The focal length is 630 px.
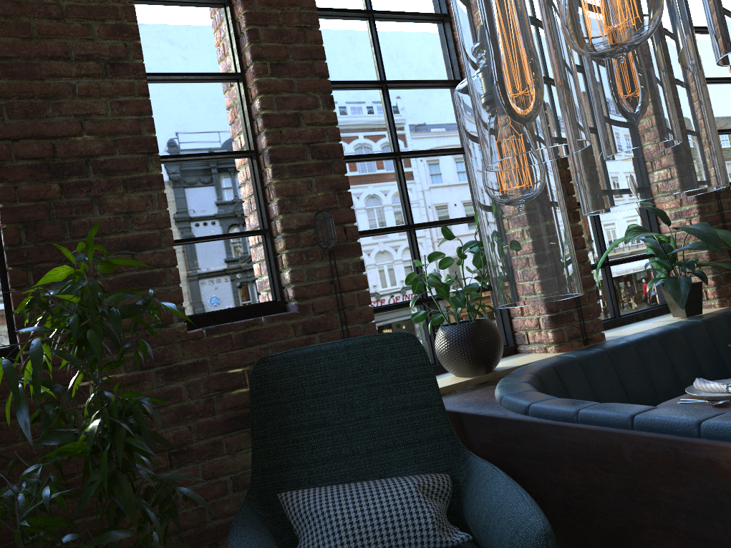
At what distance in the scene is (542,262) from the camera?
0.57 meters

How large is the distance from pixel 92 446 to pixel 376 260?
63.4 inches

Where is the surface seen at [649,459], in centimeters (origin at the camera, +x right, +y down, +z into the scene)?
(67, 44, 159)

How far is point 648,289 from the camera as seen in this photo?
3354 mm

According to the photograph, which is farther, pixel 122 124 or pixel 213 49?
pixel 213 49

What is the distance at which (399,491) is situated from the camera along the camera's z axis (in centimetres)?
186

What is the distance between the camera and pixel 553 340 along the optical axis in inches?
115

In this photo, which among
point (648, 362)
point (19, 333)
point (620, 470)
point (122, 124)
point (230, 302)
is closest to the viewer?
point (620, 470)

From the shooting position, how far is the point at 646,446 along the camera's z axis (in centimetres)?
159

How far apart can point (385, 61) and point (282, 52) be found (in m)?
0.75

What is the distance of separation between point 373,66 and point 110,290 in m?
1.66

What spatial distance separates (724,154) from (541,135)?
4.39 m

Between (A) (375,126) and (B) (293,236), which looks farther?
(A) (375,126)

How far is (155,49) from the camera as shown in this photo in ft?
7.44

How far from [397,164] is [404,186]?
0.11 meters

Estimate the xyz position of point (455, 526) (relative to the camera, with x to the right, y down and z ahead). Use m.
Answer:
(0.28, 0.79, 2.03)

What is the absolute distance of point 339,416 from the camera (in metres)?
2.02

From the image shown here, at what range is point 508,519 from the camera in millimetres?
1561

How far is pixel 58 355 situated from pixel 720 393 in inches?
86.8

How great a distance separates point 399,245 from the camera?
290cm

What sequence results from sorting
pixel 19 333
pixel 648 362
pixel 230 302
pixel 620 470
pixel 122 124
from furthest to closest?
1. pixel 648 362
2. pixel 230 302
3. pixel 122 124
4. pixel 19 333
5. pixel 620 470

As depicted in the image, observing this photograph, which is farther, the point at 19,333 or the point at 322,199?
the point at 322,199

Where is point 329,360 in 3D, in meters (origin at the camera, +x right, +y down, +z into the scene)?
(-0.12, 0.28, 2.08)
